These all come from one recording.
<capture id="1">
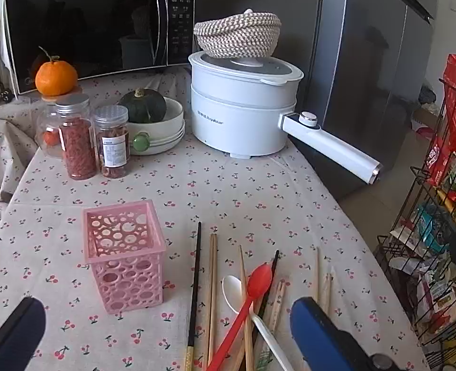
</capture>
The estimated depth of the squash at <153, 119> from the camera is 54.0 centimeters.
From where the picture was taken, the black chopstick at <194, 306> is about 31.2 centimeters away.
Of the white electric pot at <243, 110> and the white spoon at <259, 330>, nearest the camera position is the white spoon.
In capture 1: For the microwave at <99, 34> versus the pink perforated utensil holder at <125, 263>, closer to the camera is the pink perforated utensil holder.
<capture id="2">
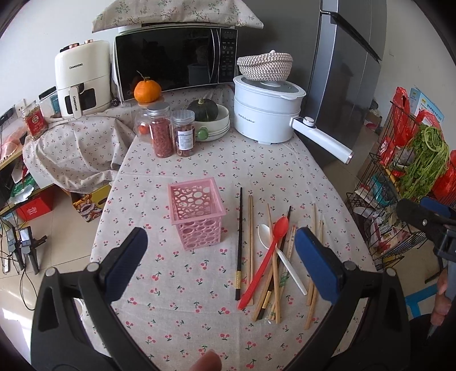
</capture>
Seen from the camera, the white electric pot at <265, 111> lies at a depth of 45.5 centimeters.
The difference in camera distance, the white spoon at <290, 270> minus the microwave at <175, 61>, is -23.7 centimeters.
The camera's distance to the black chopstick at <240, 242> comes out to 30.5 centimeters.
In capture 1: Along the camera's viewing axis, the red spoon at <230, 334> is 27.8 centimeters out.
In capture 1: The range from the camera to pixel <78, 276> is 31.8 centimeters.
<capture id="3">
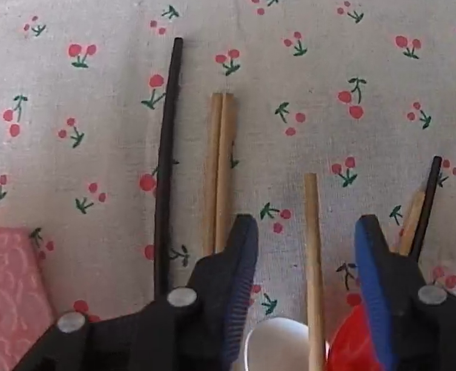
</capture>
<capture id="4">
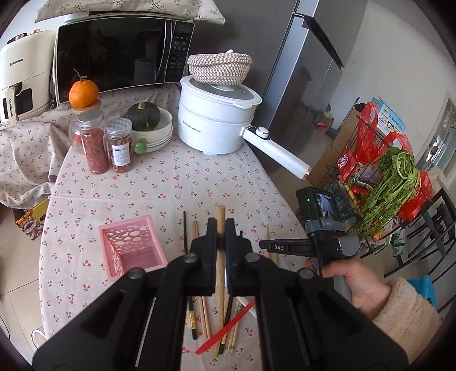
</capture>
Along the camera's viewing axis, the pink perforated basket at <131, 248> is 24.4 centimeters out.
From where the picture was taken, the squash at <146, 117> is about 39.6 centimeters away.
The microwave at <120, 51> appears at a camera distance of 34.4 centimeters.
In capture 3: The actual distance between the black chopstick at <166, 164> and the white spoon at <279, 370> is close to 8.8 centimeters.
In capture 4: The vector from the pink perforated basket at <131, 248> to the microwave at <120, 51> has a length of 51.5 centimeters.
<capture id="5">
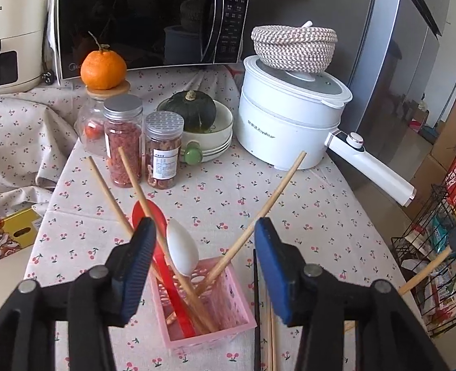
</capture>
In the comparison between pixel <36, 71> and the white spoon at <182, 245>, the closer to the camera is the white spoon at <182, 245>.
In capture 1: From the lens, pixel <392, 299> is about 35.7 centimeters away.
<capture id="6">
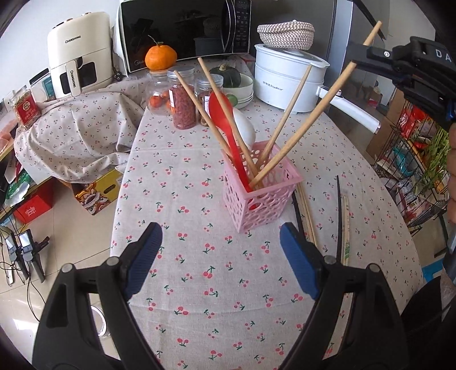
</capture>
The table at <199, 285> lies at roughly 19.5 centimeters from the camera.
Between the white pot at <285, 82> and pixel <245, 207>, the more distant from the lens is the white pot at <285, 82>.
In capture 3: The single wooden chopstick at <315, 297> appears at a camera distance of 13.5 centimeters.
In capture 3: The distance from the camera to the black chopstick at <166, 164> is 14.3 centimeters.
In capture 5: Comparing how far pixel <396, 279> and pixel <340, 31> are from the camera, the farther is pixel <340, 31>.
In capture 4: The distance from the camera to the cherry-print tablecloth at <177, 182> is 40.4 centimeters.
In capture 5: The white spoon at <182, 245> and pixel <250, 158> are 35.6 centimeters apart.
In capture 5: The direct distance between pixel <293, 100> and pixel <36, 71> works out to 56.4 centimeters.
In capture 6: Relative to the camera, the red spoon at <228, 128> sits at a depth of 19.2 centimeters.
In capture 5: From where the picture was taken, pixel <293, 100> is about 39.7 centimeters away.
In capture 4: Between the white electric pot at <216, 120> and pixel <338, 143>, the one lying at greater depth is pixel <338, 143>.
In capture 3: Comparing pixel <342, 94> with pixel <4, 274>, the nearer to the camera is pixel <4, 274>.
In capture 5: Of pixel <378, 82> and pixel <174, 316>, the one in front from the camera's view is pixel <174, 316>.
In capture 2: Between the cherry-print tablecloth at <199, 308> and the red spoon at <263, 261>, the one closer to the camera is the cherry-print tablecloth.
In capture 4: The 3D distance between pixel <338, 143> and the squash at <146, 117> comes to 103.4 centimeters.
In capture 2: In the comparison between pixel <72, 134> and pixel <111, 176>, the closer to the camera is pixel <72, 134>.
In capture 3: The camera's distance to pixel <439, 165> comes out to 14.1 centimeters.
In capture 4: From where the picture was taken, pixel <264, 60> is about 49.8 centimeters away.
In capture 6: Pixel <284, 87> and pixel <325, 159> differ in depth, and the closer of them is pixel <325, 159>.
